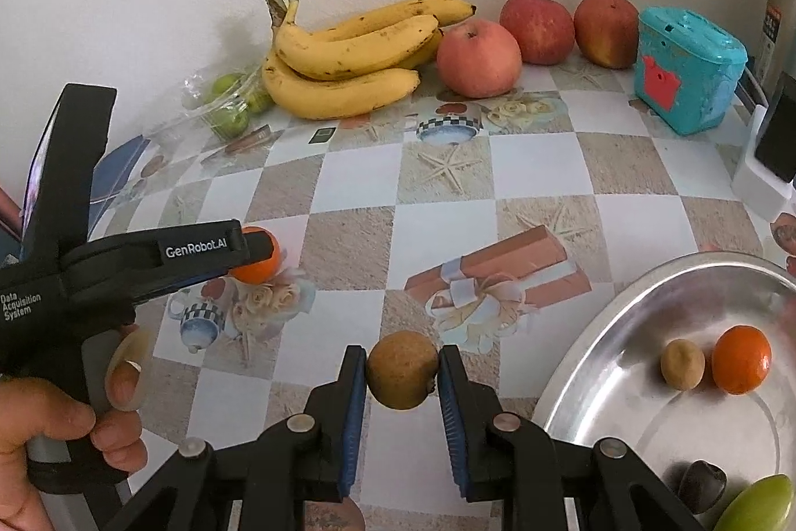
**Question:** From this photo, how wide is the small brown fruit at pixel [404, 359]?
**Answer:** 0.022 meters

**Question:** Do you think the small brown fruit at pixel [404, 359] or the steel bowl is closer to the camera?
**Answer:** the small brown fruit

**Question:** How far is the steel bowl at pixel [643, 317] away from the small brown fruit at pixel [404, 359]?
**Answer:** 0.121 meters

